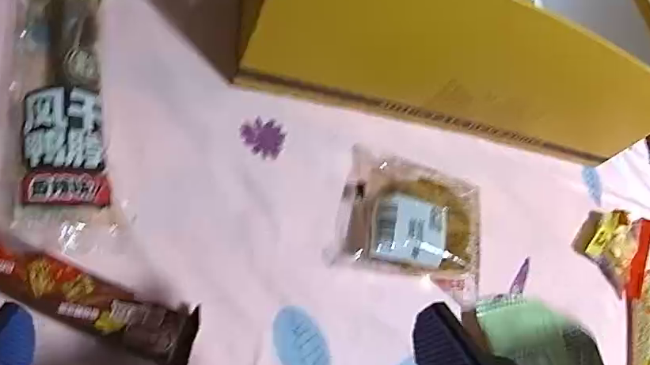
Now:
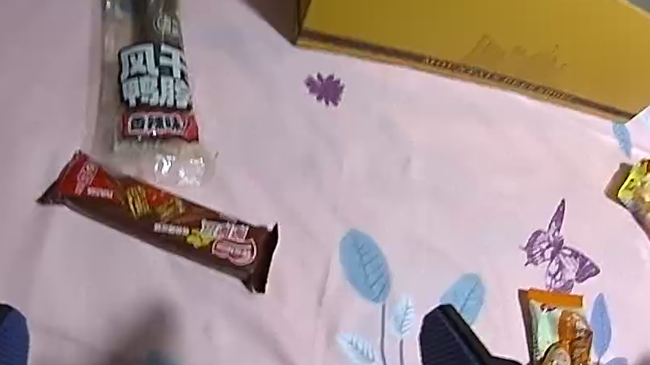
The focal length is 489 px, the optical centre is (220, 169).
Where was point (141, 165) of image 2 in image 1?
[45, 235]
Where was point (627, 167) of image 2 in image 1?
[597, 216]
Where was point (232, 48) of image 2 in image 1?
[158, 88]
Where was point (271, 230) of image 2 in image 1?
[192, 313]
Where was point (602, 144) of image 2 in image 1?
[572, 192]
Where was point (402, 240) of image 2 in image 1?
[345, 316]
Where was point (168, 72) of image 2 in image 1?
[78, 124]
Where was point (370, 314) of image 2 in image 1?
out of view
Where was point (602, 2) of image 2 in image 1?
[590, 48]
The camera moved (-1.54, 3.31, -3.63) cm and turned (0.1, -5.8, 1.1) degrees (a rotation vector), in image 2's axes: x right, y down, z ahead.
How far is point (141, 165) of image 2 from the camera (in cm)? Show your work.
In image 1: (45, 235)
Lens distortion: too large to triangulate
Estimated depth: about 25.3 cm
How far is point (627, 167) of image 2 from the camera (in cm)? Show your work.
In image 1: (597, 216)
Lens distortion: too large to triangulate
Estimated depth: about 30.8 cm
